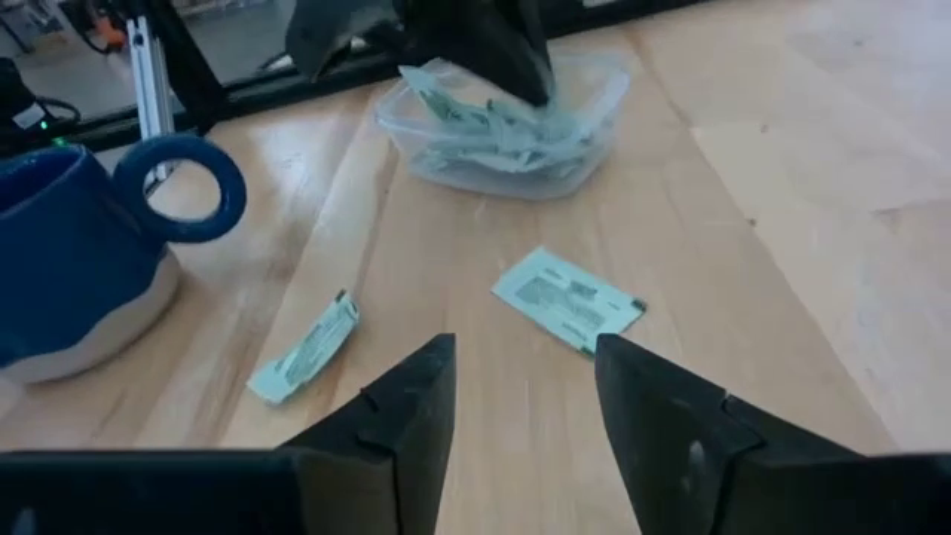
How far should the hand move laterally to line up with the handle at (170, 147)? Roughly 17.8 cm left for the handle.
Is the cup leftward or rightward of the gripper? Should be left.
Wrist camera view: which way, up or down, to aim the gripper at the handle? Move up in the image.
how far do I still have to push forward to be even with the cup Estimated 12.4 cm.
how far ahead of the gripper tips is the handle along its axis 17.0 cm.
